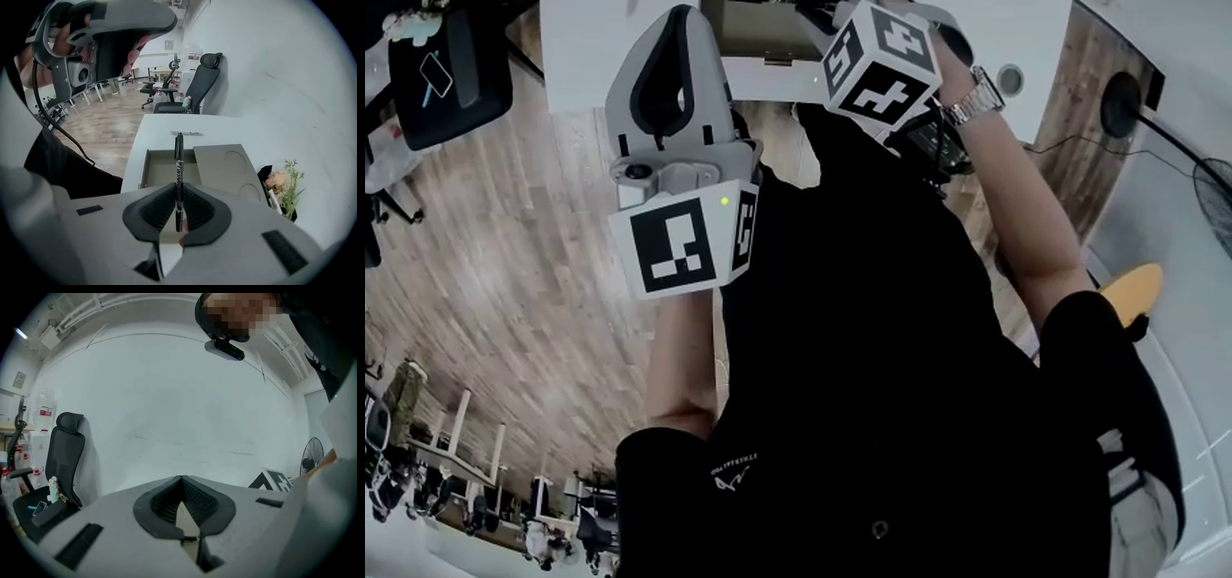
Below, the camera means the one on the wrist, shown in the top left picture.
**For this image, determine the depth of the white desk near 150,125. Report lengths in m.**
~0.365 meters.

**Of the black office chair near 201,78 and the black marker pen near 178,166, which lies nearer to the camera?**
The black marker pen.

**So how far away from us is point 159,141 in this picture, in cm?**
~31.3 centimeters.

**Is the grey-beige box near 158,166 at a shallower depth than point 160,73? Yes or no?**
Yes.

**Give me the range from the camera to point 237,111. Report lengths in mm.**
~518 millimeters.

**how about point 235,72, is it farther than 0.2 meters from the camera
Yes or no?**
Yes.

